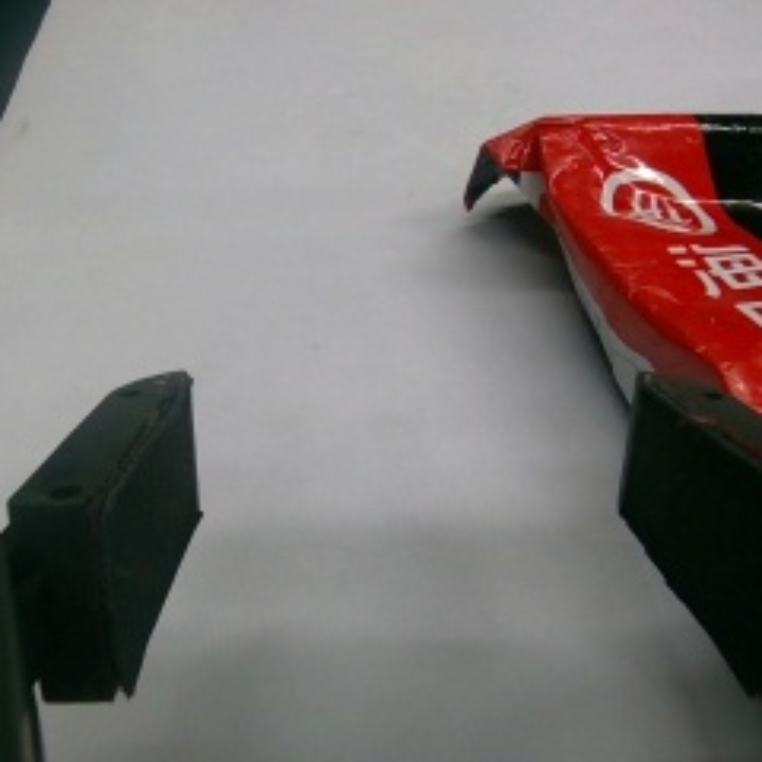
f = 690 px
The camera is 119 millimeters above the table.
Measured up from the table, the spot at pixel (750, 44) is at 0 millimeters.
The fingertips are 29 millimeters off the table.
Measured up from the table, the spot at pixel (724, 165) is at 29 millimeters.
